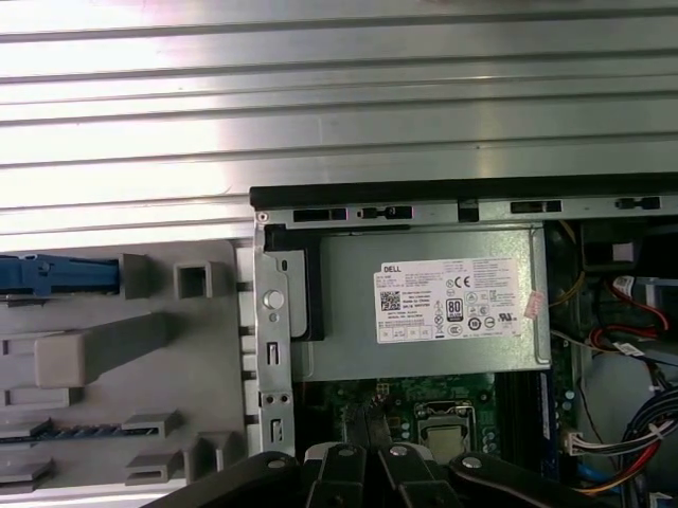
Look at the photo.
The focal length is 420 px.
Q1. Which is the far one, pixel (x=483, y=241) or pixel (x=328, y=55)?
A1. Pixel (x=328, y=55) is further away.

Q2. Judge whether pixel (x=387, y=57) lies more than 50 centimetres away from the camera. Answer yes or no.
A2. No.

Q3. How far is pixel (x=86, y=430) from me, looking through this camera?
A3. Its depth is about 35.1 centimetres.

Q4. So is pixel (x=217, y=93) further from the camera than 20 centimetres, would you say? Answer yes or no.
A4. Yes.

Q5. Pixel (x=180, y=22) — depth?
A5. 37.9 centimetres, roughly.

